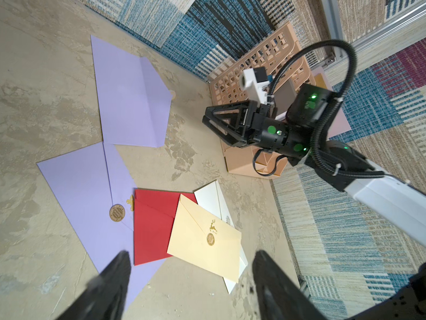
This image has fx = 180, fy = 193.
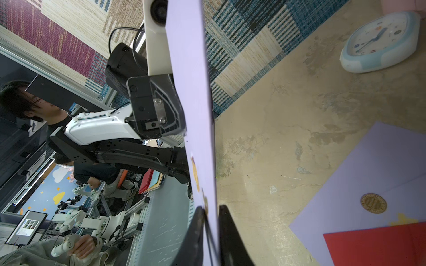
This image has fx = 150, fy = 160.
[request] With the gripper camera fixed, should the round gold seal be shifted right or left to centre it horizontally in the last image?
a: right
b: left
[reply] b
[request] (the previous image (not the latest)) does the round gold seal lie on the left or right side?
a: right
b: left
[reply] b
